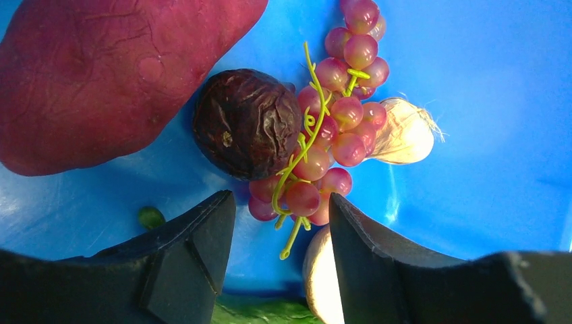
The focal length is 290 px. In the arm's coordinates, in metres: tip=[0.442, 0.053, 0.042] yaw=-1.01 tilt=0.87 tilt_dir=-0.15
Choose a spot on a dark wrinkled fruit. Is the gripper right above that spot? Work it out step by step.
Dark wrinkled fruit: at (246, 124)
Where the gripper would land: (280, 197)
Error right in the image ≈ -0.024 m
Error up in the image ≈ 0.040 m
Image right, in the arm's axes = (cos(yaw), sin(yaw)) = (cos(-1.01), sin(-1.01)) = (0.532, -0.847)
Image up, in the arm's axes = (-sin(yaw), cos(yaw)) = (0.847, 0.532)
Move = error right * image right + error up * image up = -0.024 * (0.532, -0.847) + 0.040 * (0.847, 0.532) = (0.021, 0.042) m
Target = tip + move = (0.442, 0.053) + (0.021, 0.042) = (0.463, 0.095) m
Length of the move = sqrt(0.021^2 + 0.042^2) = 0.047 m
Lined up (within 0.02 m)? 0.047 >= 0.02, so no
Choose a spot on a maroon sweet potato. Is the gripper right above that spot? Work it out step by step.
Maroon sweet potato: at (102, 75)
Where the gripper would land: (280, 197)
Error right in the image ≈ -0.071 m
Error up in the image ≈ 0.059 m
Image right, in the arm's axes = (cos(yaw), sin(yaw)) = (cos(-1.01), sin(-1.01)) = (0.532, -0.847)
Image up, in the arm's axes = (-sin(yaw), cos(yaw)) = (0.847, 0.532)
Move = error right * image right + error up * image up = -0.071 * (0.532, -0.847) + 0.059 * (0.847, 0.532) = (0.012, 0.092) m
Target = tip + move = (0.442, 0.053) + (0.012, 0.092) = (0.454, 0.145) m
Length of the move = sqrt(0.012^2 + 0.092^2) = 0.093 m
Lined up (within 0.02 m)? 0.093 >= 0.02, so no
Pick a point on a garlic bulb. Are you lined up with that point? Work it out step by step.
Garlic bulb: at (405, 131)
Where the gripper would land: (280, 197)
Error right in the image ≈ 0.091 m
Error up in the image ≈ 0.026 m
Image right, in the arm's axes = (cos(yaw), sin(yaw)) = (cos(-1.01), sin(-1.01)) = (0.532, -0.847)
Image up, in the arm's axes = (-sin(yaw), cos(yaw)) = (0.847, 0.532)
Move = error right * image right + error up * image up = 0.091 * (0.532, -0.847) + 0.026 * (0.847, 0.532) = (0.070, -0.063) m
Target = tip + move = (0.442, 0.053) + (0.070, -0.063) = (0.512, -0.010) m
Length of the move = sqrt(0.070^2 + (-0.063)^2) = 0.094 m
Lined up (within 0.02 m)? 0.094 >= 0.02, so no
